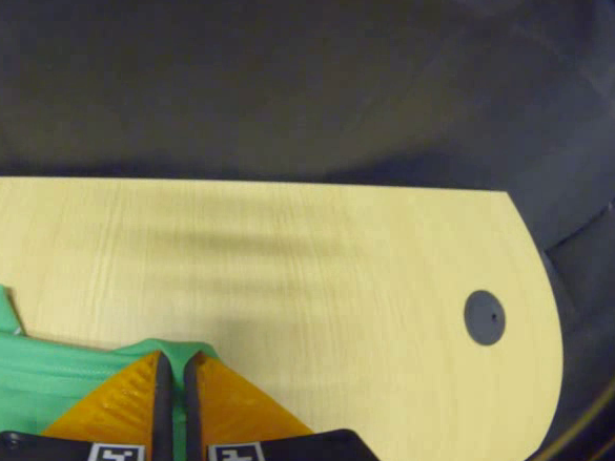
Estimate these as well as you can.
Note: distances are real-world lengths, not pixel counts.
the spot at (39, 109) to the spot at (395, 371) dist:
30.9 centimeters
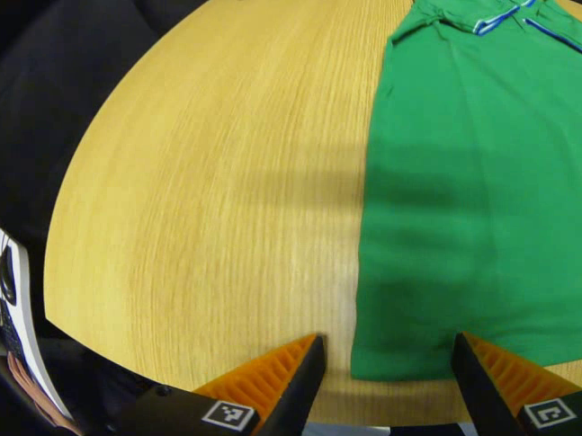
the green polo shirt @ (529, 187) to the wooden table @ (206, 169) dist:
22.5 centimeters
